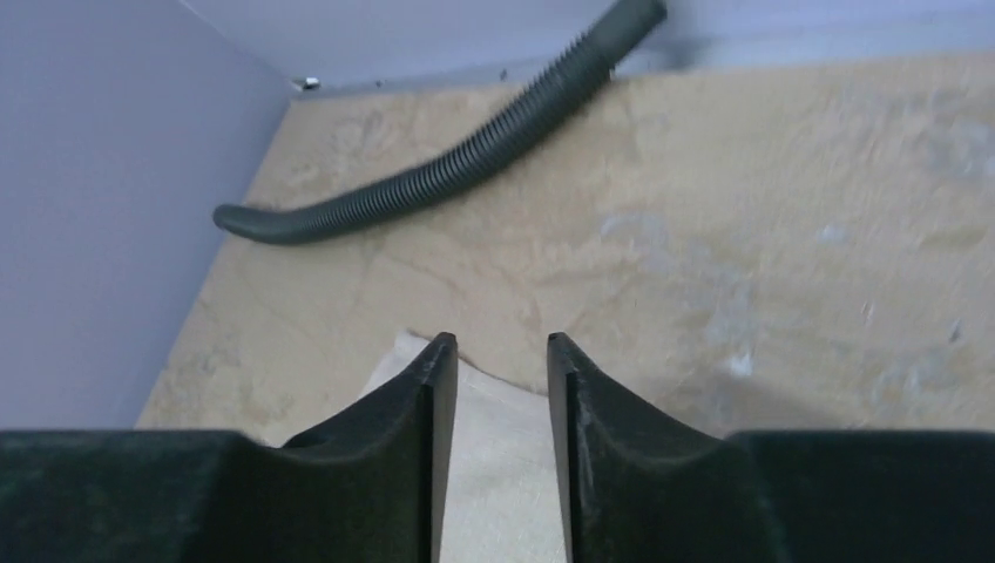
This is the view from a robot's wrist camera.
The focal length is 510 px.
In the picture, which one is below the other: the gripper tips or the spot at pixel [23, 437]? the spot at pixel [23, 437]
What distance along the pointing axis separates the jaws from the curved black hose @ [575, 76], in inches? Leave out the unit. 6
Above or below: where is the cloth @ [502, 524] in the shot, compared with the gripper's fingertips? below
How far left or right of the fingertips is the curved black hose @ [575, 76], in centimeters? right: 3
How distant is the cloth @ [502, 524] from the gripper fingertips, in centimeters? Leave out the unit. 10
